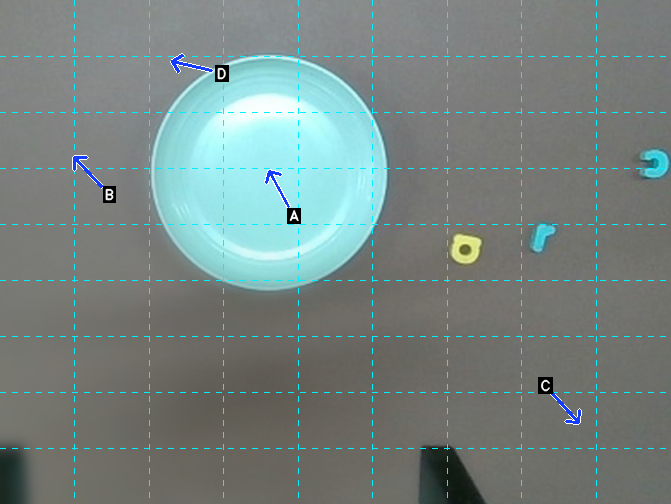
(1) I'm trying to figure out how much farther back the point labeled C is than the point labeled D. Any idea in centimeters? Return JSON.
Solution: {"answer_cm": 9.2}
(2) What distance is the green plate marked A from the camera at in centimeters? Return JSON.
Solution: {"answer_cm": 56.9}
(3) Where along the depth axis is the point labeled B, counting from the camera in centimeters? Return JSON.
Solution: {"answer_cm": 55.7}
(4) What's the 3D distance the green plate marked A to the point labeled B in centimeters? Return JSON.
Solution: {"answer_cm": 17.0}
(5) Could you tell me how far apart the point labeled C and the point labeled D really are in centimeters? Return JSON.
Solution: {"answer_cm": 48.9}
